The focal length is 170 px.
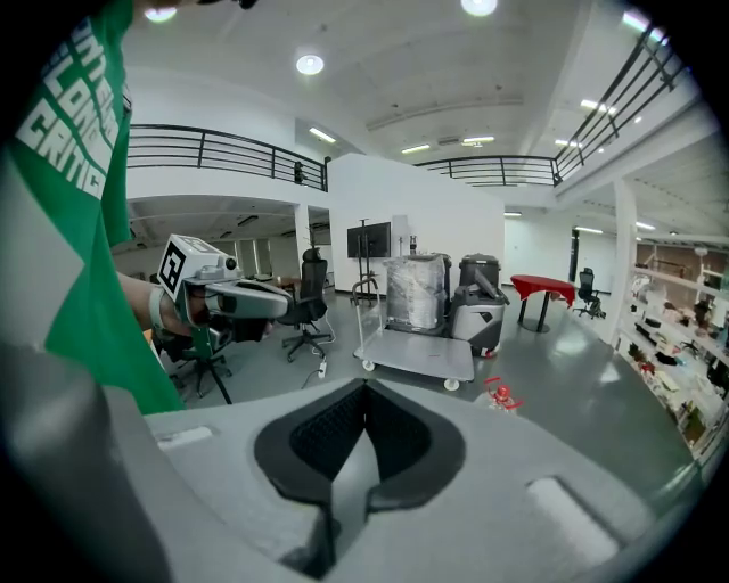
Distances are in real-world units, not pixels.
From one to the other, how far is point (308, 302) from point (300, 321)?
0.779 ft

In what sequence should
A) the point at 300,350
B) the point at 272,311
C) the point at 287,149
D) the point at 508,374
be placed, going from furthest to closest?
the point at 287,149 > the point at 300,350 > the point at 508,374 > the point at 272,311

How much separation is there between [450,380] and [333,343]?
4.764 ft

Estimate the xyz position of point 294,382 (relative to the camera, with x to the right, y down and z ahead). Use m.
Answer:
(-0.675, 0.819, 1.465)

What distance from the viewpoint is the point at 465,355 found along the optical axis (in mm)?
1448

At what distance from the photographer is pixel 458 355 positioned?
146.2 centimetres

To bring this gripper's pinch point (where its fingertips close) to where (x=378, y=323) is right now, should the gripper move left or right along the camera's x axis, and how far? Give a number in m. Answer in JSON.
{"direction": "right", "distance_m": 0.158}

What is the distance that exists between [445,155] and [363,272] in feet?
21.427

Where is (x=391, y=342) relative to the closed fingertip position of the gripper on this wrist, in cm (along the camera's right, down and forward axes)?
(27.7, 45.1, 170.4)

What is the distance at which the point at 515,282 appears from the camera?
2.096 meters

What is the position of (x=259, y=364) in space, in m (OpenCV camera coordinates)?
(-1.201, 0.784, 1.688)

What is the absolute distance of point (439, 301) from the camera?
1.919 metres

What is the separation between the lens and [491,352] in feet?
5.271

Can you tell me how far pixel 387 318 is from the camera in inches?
87.44

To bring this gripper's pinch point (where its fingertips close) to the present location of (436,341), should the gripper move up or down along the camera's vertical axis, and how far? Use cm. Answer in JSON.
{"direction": "down", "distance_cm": 44.2}

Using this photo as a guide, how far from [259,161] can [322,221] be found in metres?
3.645

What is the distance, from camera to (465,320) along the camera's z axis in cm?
168.0

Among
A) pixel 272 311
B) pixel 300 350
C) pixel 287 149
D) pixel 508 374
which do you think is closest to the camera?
pixel 272 311

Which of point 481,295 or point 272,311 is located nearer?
point 272,311

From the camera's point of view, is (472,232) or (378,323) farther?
(472,232)

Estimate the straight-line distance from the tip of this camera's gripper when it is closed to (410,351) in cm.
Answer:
165.0

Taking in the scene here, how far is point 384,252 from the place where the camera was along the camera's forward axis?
11.035ft

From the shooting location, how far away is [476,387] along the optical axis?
1261 mm

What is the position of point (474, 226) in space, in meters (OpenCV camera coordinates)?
(1.940, -1.242, 2.686)

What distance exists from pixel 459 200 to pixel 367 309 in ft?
8.869

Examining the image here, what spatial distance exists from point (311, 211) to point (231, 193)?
2.364 meters

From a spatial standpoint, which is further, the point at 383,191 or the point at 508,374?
the point at 383,191
